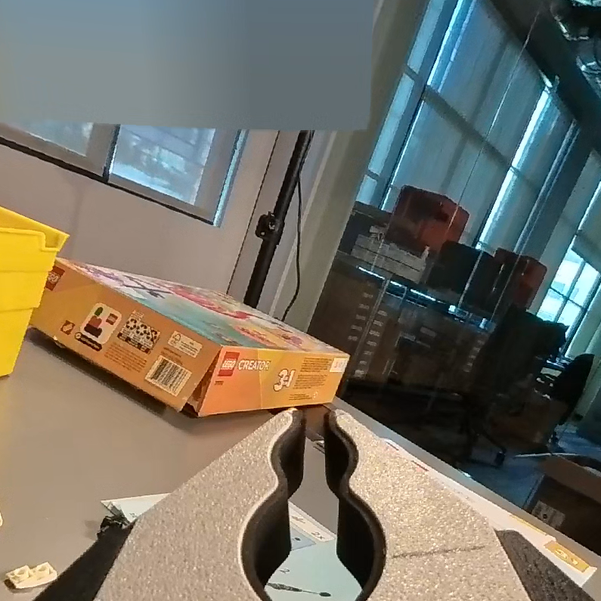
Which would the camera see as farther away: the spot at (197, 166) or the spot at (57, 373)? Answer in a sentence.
The spot at (197, 166) is farther.
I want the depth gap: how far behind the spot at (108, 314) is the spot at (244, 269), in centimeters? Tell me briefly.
340.5 centimetres farther.
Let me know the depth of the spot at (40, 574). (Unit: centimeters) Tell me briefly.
Depth: 22.0 centimetres.
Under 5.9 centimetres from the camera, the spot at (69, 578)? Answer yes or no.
no
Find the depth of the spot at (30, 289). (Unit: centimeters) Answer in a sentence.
The camera is 40.4 centimetres from the spot at (30, 289).
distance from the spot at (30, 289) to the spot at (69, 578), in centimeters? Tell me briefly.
Around 35.4 centimetres, point to point.
